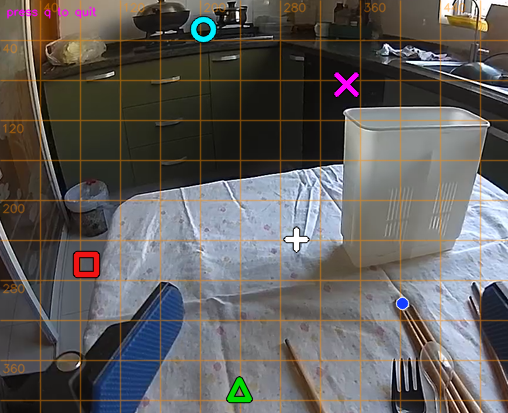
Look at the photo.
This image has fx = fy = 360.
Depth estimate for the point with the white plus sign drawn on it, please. ~427 millimeters
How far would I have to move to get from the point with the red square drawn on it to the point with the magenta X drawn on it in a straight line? ~1374 millimeters
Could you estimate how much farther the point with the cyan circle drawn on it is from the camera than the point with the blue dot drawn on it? ~1817 millimeters
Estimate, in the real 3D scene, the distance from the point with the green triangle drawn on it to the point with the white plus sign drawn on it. ~208 millimeters
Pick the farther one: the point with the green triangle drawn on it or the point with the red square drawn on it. the point with the red square drawn on it
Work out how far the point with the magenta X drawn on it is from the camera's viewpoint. ~1315 millimeters
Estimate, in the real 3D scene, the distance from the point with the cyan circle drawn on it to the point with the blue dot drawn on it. ~2245 millimeters
